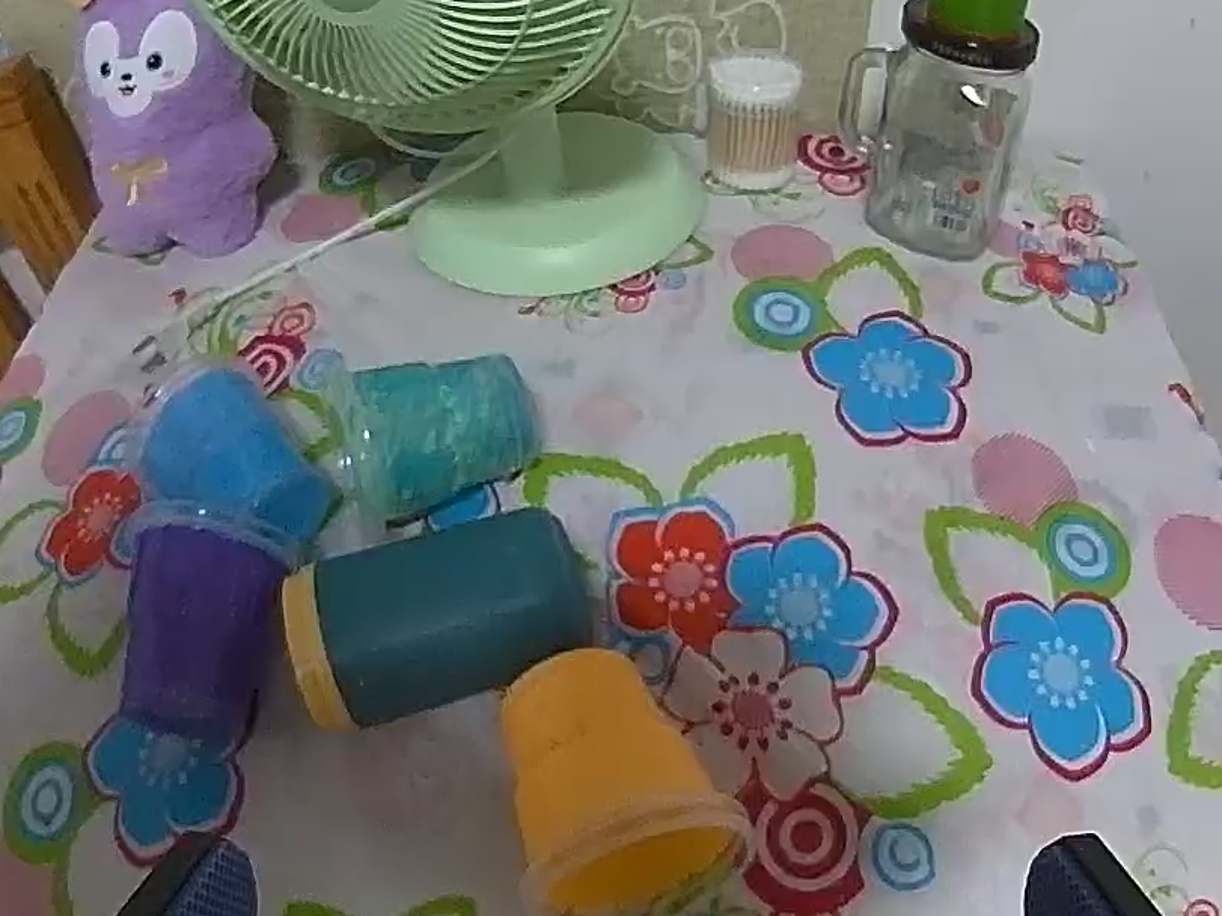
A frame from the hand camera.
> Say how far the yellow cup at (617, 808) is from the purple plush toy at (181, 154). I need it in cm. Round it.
About 47 cm.
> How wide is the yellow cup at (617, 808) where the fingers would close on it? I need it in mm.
About 59 mm.
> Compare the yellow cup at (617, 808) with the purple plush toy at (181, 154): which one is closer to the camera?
The yellow cup.
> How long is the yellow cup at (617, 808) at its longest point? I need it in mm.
About 90 mm.
